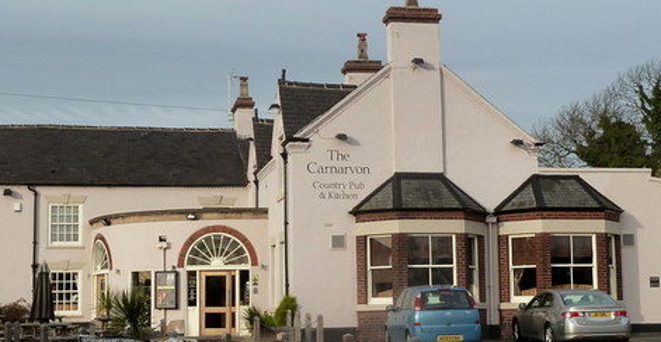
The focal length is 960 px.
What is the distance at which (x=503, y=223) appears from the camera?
28.6m

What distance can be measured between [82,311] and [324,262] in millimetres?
14159

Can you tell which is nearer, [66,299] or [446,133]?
[446,133]

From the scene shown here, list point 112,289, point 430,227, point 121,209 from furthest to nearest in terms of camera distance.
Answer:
point 121,209 > point 112,289 > point 430,227

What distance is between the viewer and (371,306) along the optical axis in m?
26.9

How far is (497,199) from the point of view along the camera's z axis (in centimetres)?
2906

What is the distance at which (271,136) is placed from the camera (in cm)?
3679

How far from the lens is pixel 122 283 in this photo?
32139 millimetres

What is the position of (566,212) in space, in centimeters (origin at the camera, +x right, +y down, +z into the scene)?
(685, 121, 2781)

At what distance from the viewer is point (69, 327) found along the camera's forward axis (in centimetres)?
2906

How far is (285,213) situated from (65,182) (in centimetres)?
1375

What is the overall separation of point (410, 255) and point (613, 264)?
631cm

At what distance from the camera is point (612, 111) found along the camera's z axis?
5677 centimetres

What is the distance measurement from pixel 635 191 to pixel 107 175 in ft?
68.5

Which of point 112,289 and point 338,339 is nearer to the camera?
point 338,339

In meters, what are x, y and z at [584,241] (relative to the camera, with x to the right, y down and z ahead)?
(7.43, 2.08, 27.99)

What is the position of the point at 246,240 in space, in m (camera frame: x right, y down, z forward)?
(-2.74, 2.26, 31.03)

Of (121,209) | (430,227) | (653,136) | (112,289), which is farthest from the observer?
(653,136)

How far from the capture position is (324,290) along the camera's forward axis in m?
27.5

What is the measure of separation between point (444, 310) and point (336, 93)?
12091mm

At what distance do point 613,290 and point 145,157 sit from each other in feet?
69.2

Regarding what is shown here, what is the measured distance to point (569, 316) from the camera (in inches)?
883

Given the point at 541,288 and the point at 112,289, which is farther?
the point at 112,289
